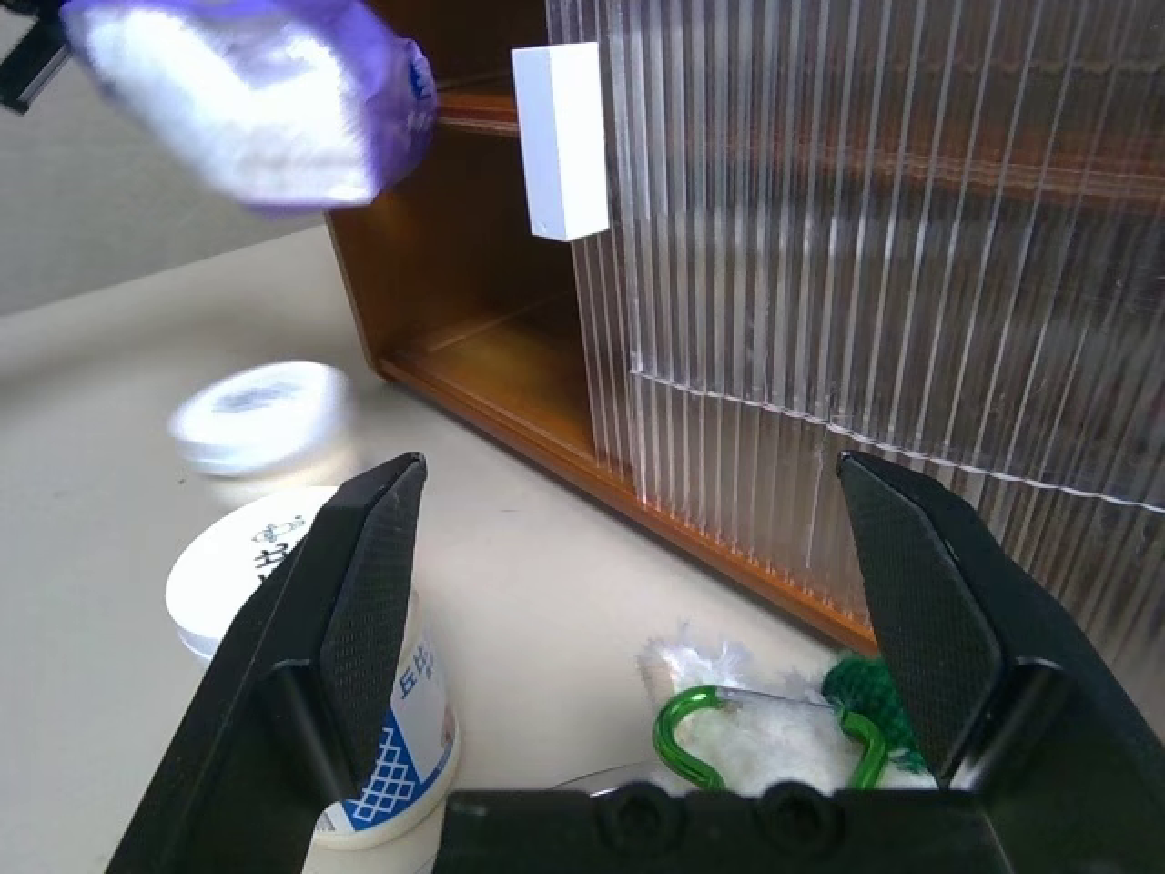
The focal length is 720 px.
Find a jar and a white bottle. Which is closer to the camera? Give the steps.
Jar: at (237, 554), depth ≈ 17.3 cm
White bottle: at (261, 432), depth ≈ 22.0 cm
Comparison: 17.3 < 22.0
Closer: jar
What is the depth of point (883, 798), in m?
0.06
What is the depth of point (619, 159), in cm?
21.7
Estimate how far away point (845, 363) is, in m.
0.19
